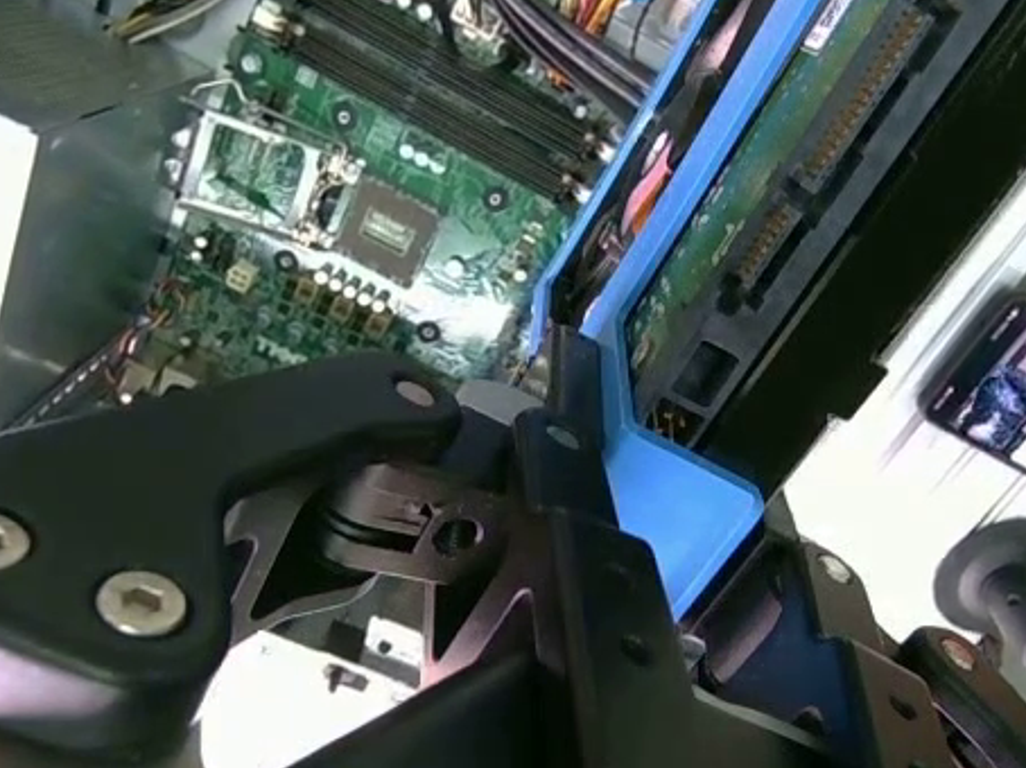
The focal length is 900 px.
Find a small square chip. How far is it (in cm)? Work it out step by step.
Pixel: (389, 231)
Edge pixels: (347, 212), (426, 252)
Size in pixels = √((426 − 347)² + (252 − 212)²) = 89 px
Physical size ≈ 4.0 cm
Depth = focal length × physical size ÷ size in pixels = 900 × 4.0 ÷ 89 = 40.4 cm
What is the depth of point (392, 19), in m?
0.369
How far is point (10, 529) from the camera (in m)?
0.067
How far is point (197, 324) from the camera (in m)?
0.444
